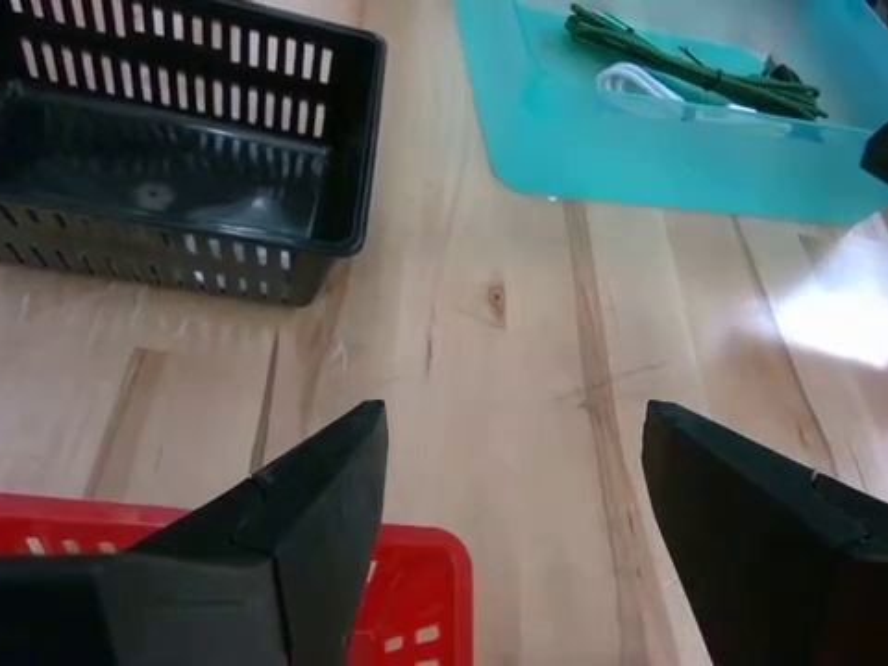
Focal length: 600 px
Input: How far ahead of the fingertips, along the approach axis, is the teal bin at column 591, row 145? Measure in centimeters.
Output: 18.6 centimeters more.
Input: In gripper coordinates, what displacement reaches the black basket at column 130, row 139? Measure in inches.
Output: Move the gripper 5.8 inches left, 1.7 inches up and 6.2 inches forward.
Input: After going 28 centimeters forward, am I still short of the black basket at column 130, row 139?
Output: No.
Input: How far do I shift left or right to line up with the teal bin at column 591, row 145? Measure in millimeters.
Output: Estimate: 44 millimeters right.
